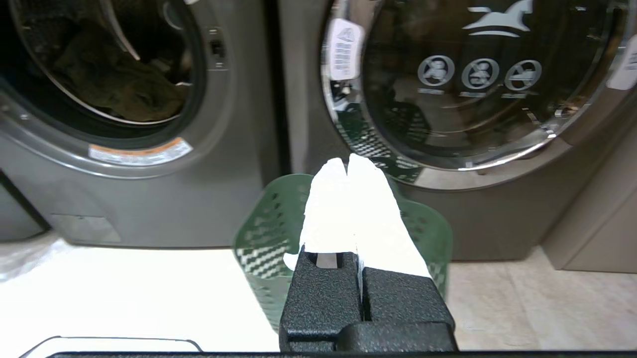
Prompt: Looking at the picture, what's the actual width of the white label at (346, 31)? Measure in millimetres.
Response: around 52 millimetres

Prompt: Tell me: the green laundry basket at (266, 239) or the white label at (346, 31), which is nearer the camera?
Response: the white label

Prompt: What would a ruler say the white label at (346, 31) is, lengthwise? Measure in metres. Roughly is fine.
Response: around 0.09 metres

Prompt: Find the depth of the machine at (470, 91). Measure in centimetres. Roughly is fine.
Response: around 57 centimetres

